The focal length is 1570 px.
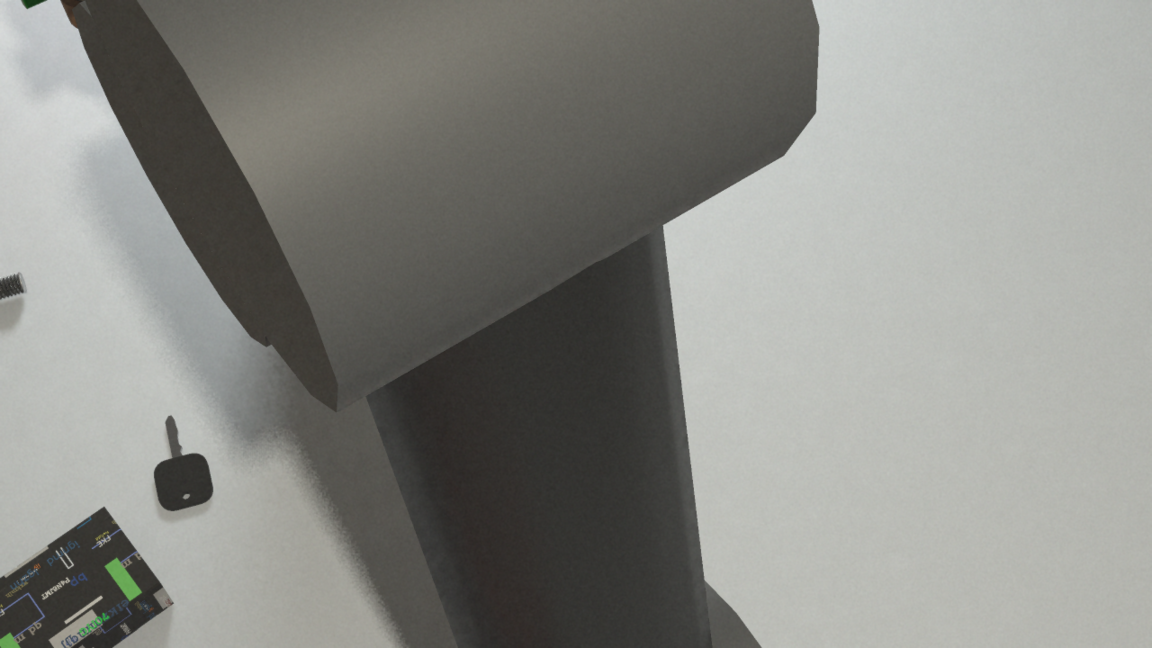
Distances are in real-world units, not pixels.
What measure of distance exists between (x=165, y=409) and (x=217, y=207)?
522mm

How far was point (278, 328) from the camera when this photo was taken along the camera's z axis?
0.338 m

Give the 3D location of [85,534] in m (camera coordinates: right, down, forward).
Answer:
(-0.236, 0.101, 0.755)

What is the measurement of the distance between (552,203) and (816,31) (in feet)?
0.213

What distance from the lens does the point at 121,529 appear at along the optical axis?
0.758 meters

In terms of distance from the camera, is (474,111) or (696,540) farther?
(696,540)

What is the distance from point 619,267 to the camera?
0.352 meters

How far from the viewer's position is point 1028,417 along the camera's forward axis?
835 millimetres

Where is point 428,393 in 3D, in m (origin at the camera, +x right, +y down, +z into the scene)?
(-0.034, 0.016, 0.366)

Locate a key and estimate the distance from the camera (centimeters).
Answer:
(182, 475), 80.2 centimeters

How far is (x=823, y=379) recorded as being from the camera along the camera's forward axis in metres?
0.842

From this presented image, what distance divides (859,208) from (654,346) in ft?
1.745

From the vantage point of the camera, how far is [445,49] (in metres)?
0.283

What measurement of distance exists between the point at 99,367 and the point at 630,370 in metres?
0.527

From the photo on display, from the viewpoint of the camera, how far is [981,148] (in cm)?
91.3

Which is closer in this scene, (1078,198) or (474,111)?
(474,111)

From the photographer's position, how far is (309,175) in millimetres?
276

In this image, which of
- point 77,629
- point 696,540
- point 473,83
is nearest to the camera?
point 473,83
